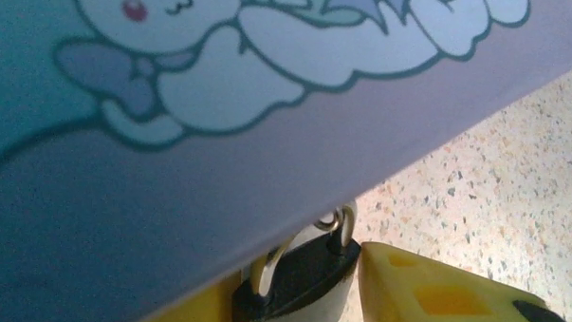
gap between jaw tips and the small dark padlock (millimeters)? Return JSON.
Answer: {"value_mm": 15}
